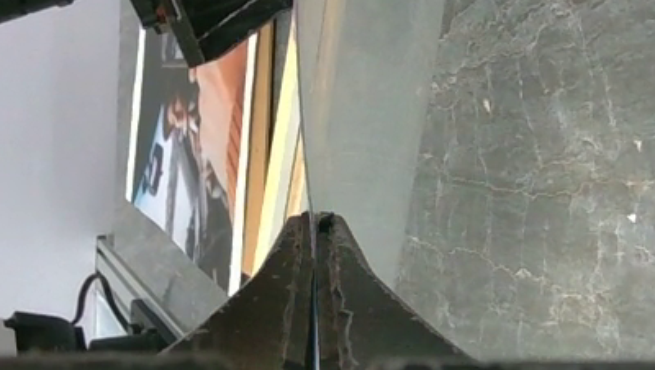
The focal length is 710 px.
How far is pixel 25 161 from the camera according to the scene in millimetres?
874

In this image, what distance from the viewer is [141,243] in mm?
742

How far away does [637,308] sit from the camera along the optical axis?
232mm

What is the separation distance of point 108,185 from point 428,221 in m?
0.69

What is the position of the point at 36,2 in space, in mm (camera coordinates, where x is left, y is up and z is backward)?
(151, 95, -363)

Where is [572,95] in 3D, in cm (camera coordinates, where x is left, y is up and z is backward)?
(-8.7, 3.2, -25.1)

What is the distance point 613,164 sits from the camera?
0.24 metres

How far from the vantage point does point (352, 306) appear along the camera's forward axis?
9.4 centimetres

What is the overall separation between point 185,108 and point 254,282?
51.4 centimetres

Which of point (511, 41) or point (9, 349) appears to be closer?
point (511, 41)

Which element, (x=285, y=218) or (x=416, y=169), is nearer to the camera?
(x=416, y=169)

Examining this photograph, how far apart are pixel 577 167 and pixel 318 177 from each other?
0.608 ft

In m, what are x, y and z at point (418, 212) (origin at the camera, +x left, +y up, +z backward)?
(-0.042, -0.012, -0.332)

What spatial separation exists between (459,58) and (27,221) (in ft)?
2.42

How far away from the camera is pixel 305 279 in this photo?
105 mm

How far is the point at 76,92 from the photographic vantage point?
0.89 meters

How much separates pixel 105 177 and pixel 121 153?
13.7 cm

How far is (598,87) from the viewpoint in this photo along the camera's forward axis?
0.794 feet

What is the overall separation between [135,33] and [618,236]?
2.043ft

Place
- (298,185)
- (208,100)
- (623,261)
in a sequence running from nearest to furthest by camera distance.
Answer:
(623,261), (298,185), (208,100)

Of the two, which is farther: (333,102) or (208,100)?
(208,100)

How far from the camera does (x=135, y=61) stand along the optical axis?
75.1 cm

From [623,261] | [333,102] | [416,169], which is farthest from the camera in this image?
[333,102]
